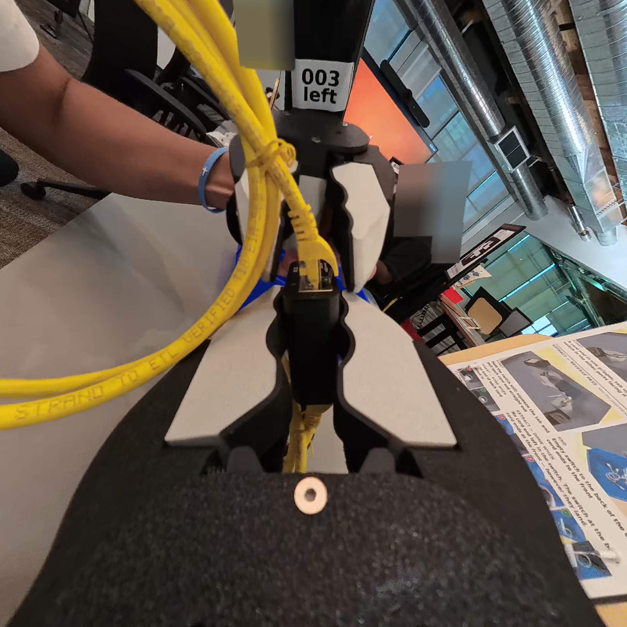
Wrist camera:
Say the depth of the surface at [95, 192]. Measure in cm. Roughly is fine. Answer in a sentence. The distance from the camera to the surface at [95, 192] is 120 centimeters.
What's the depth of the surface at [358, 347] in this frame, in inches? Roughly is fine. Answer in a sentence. From the viewpoint of this photo, the surface at [358, 347] is 4 inches away.
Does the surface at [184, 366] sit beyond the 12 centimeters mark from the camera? Nope
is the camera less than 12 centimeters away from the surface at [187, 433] Yep
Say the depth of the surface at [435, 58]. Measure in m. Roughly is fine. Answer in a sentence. From the viewpoint of this photo, the surface at [435, 58] is 3.85 meters away.
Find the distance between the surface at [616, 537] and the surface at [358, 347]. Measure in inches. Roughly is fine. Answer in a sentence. The Euclidean distance from the surface at [616, 537] to the surface at [358, 347] measures 16 inches.
